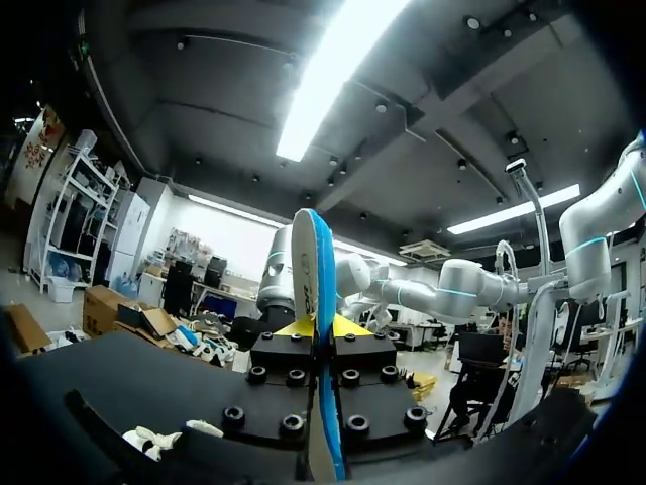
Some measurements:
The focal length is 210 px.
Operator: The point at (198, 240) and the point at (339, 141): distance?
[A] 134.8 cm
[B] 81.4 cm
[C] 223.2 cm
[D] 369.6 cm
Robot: D
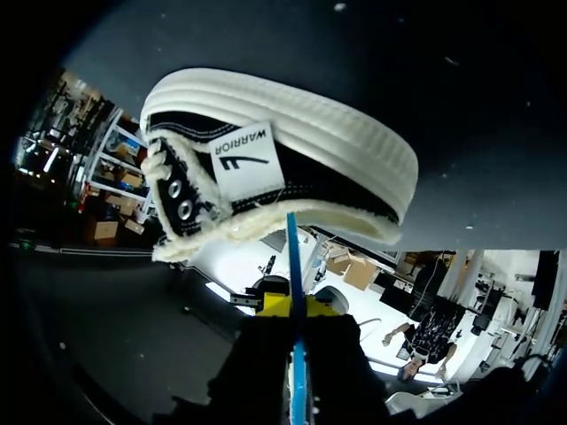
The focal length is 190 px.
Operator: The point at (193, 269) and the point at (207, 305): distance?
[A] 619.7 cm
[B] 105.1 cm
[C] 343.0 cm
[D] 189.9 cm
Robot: B
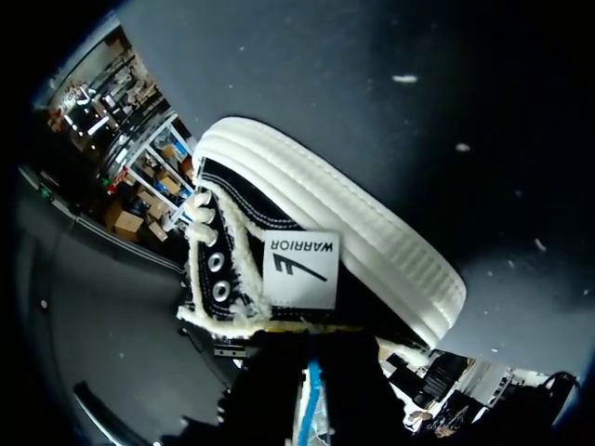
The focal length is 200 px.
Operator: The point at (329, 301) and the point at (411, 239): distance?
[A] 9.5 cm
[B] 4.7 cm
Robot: B
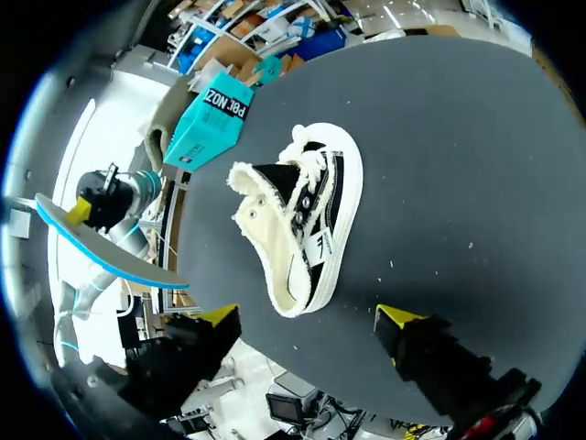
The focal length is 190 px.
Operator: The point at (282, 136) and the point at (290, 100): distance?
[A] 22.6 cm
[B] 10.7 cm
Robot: B
